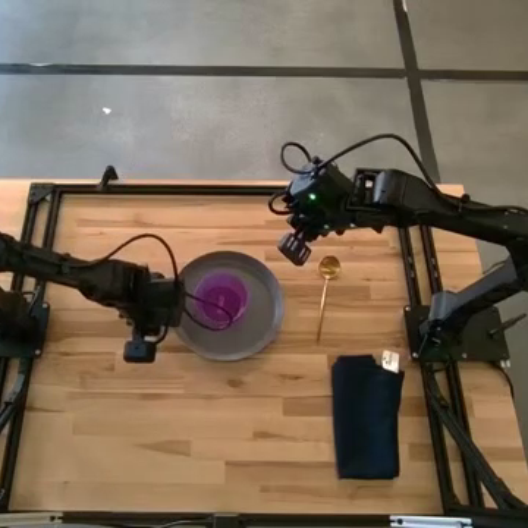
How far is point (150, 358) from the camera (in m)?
0.895
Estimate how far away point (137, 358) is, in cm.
89.7
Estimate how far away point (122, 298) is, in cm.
79.0
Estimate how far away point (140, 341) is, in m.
0.910
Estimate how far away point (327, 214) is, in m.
0.750
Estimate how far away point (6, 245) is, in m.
0.682
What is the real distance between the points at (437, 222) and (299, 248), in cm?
21.8
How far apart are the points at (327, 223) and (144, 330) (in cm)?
41.4
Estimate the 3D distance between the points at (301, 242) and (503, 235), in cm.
29.3
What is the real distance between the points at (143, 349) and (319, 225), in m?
0.406
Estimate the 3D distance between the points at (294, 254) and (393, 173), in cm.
20.6
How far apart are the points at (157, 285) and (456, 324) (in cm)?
57.0
